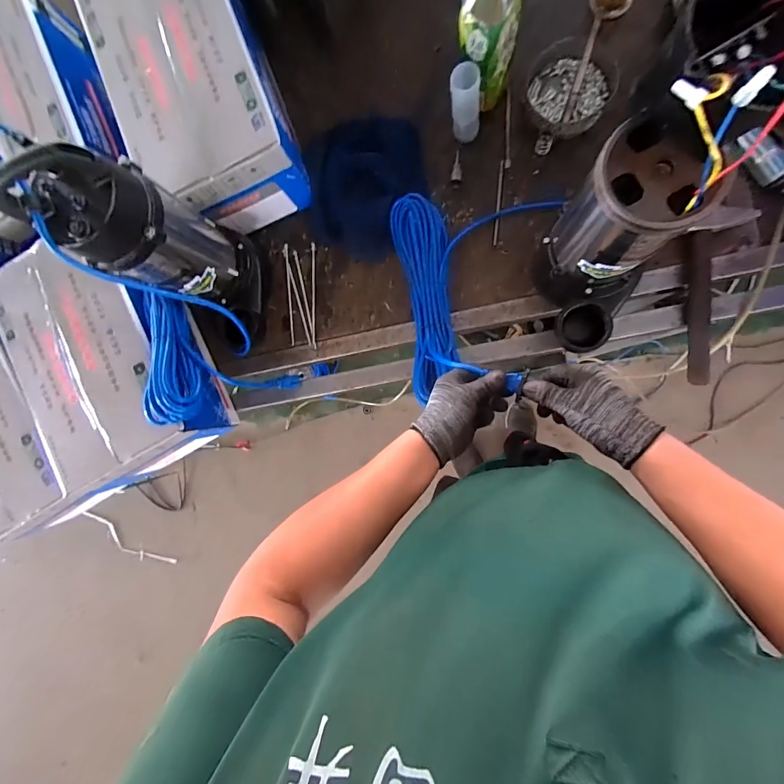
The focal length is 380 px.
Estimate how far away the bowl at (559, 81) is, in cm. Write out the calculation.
Opposite edges: (571, 36), (571, 138)
Physical size ≈ 17.0 cm
Size in the image = 138 - 36 = 102 px
Distance = focal length × physical size / size in the image = 380 × 17.0 / 102 = 63.3 cm
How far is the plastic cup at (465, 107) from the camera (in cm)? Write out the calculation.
Opposite edges: (465, 60), (465, 143)
Physical size ≈ 13.6 cm
Size in the image = 143 - 60 = 83 px
Distance = focal length × physical size / size in the image = 380 × 13.6 / 83 = 62.3 cm
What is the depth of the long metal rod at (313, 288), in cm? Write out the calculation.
Opposite edges: (312, 243), (314, 347)
Physical size ≈ 19.8 cm
Size in the image = √((314 - 312)² + (347 - 243)²) = 104 px
Distance = focal length × physical size / size in the image = 380 × 19.8 / 104 = 72.3 cm
